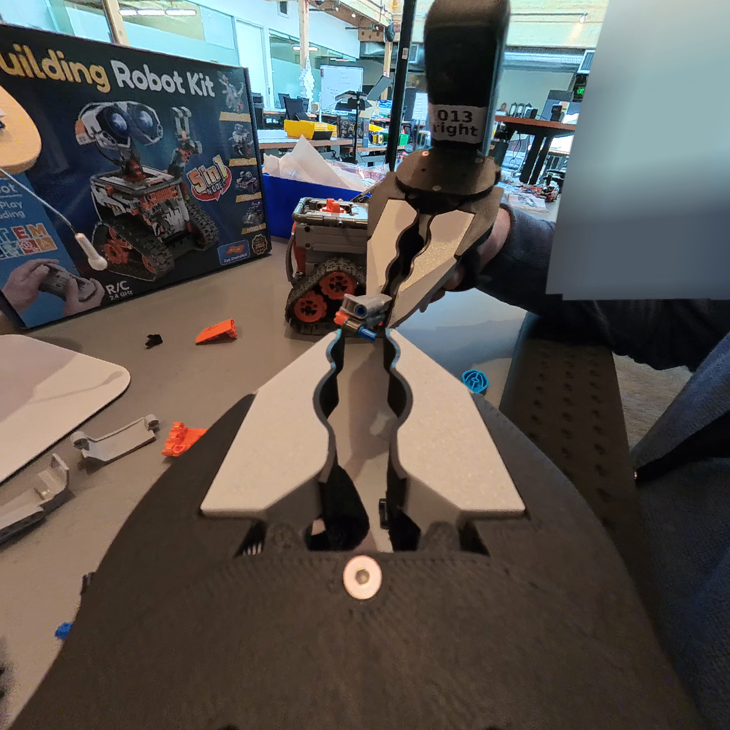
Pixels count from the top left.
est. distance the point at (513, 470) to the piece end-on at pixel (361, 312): 10.4 centimeters
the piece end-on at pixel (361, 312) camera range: 15.4 centimeters
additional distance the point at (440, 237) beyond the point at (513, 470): 13.3 centimeters
